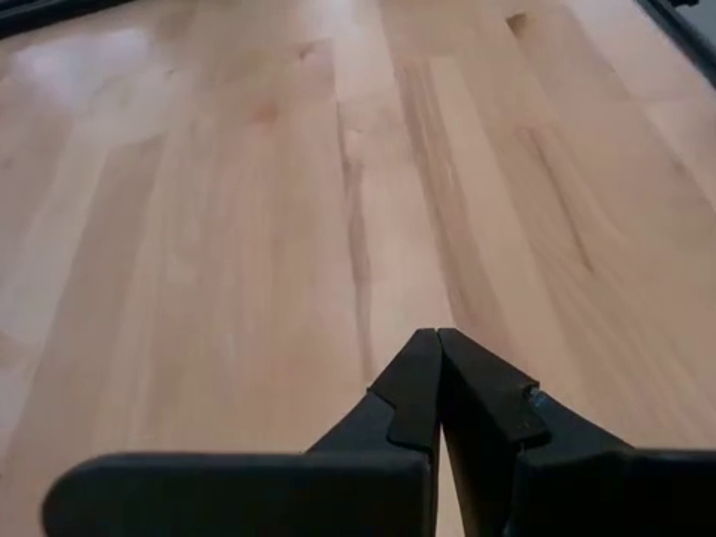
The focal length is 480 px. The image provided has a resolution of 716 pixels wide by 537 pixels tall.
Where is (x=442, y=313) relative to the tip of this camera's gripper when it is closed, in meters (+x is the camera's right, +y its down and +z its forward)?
(0.024, 0.002, 0.127)

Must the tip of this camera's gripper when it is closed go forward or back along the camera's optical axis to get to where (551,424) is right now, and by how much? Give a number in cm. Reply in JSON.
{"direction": "back", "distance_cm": 4.7}

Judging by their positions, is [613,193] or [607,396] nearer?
[607,396]

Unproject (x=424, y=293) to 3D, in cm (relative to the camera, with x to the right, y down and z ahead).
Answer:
(3.4, 1.3, 24.5)

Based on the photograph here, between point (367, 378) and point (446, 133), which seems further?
point (446, 133)

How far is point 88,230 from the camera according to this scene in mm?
346

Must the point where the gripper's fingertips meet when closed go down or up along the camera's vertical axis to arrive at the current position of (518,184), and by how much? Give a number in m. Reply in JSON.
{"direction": "up", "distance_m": 0.068}

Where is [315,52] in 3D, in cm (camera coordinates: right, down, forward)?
(-3.5, -18.2, 41.2)

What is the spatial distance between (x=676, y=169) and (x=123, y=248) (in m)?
0.34

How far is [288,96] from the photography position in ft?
1.26

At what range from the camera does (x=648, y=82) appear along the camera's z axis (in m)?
0.29

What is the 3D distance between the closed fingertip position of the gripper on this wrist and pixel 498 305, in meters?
0.13

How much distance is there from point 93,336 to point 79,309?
27 mm

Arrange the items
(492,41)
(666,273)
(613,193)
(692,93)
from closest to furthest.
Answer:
(666,273), (613,193), (692,93), (492,41)

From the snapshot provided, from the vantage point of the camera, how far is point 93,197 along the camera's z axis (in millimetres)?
368

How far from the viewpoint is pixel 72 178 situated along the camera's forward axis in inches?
15.35

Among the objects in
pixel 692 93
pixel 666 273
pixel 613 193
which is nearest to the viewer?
pixel 666 273

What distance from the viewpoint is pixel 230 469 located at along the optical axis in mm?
36

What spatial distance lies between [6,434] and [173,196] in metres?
0.17

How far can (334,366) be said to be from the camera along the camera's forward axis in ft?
0.77

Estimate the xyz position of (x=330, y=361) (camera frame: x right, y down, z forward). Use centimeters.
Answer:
(-1.3, 4.5, 23.6)

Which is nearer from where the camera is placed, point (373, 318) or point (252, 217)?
point (373, 318)

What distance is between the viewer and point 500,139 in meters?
0.30

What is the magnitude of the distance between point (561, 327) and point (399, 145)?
0.16 meters

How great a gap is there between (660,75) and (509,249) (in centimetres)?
16.9

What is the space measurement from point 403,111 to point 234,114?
5.44 inches

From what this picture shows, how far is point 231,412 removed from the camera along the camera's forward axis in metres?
0.23
